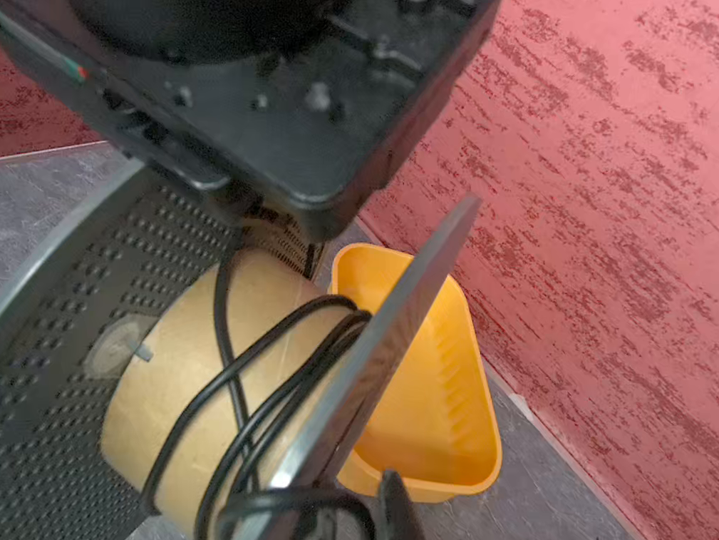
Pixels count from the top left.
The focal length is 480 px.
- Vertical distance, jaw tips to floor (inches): 12.7
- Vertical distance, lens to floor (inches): 16.4
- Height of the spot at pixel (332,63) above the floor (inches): 15.0
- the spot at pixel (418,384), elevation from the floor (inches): 0.0
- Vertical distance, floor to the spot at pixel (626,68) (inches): 12.9
